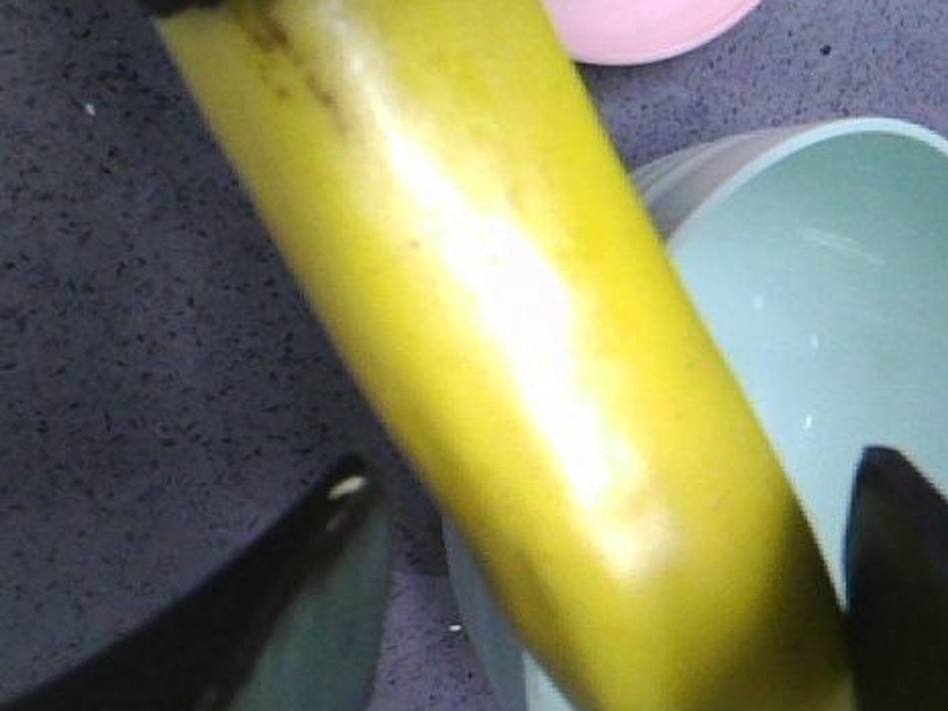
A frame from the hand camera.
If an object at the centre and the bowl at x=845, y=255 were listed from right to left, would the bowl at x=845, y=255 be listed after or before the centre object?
Before.
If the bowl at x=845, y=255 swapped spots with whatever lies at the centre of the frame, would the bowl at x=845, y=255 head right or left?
Left.
